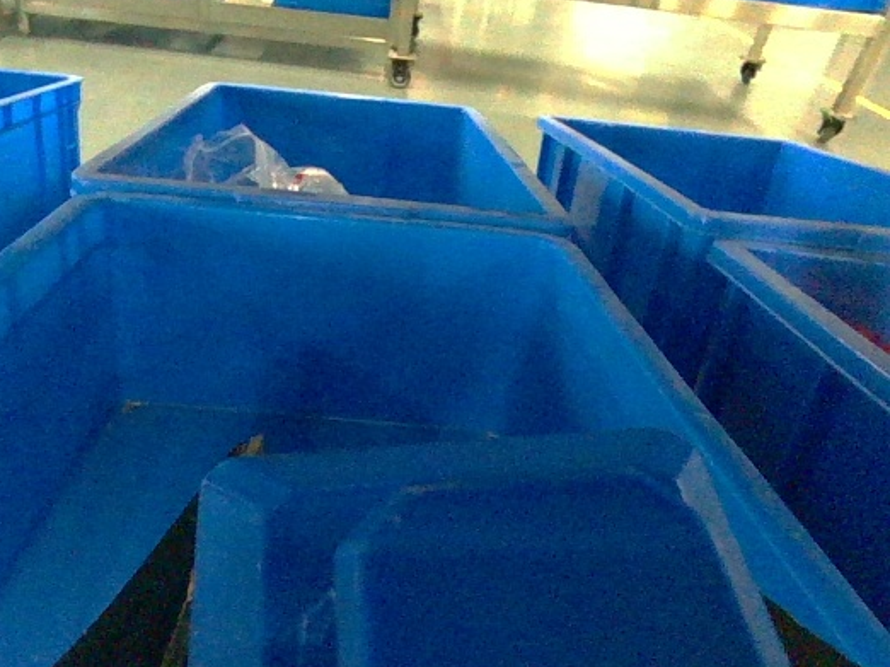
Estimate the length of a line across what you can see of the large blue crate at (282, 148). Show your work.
True size: about 34.2 cm
Opposite edges: (133, 136), (529, 170)
Apparent size = sqrt((529 - 133)^2 + (170 - 136)^2) = 397 px
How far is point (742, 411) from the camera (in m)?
0.431
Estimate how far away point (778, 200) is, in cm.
90.2
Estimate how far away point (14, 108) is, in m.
0.707
